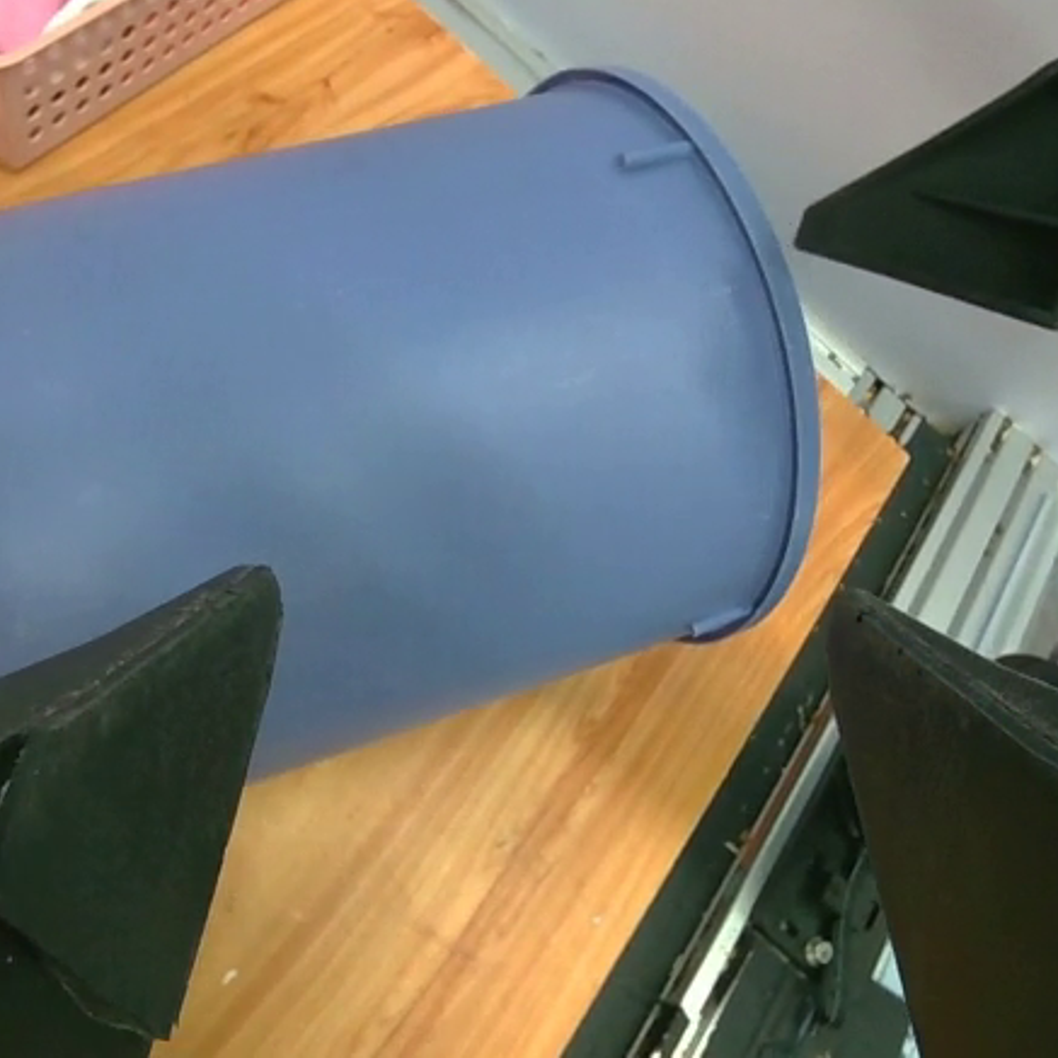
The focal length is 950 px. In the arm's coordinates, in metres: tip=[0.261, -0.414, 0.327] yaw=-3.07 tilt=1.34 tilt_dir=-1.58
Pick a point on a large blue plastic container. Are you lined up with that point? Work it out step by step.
Large blue plastic container: at (470, 369)
Going straight down, the gripper lands at: (300, 816)
Offset right in the picture ≈ 0.007 m
Offset up in the picture ≈ 0.098 m
Picture right, in the arm's axes = (cos(yaw), sin(yaw)) = (cos(-3.07), sin(-3.07)) = (-0.997, -0.072)
Picture up, in the arm's axes = (-sin(yaw), cos(yaw)) = (0.072, -0.997)
Move = offset right · picture right + offset up · picture up = 0.007 · (-0.997, -0.072) + 0.098 · (0.072, -0.997) = (0.000, -0.098) m
Goal = tip + move = (0.261, -0.414) + (0.000, -0.098) = (0.261, -0.512) m
Distance to move = √(0.000² + (-0.098)²) = 0.098 m
Lined up (within 0.02 m)? 0.098 ≥ 0.02, so no
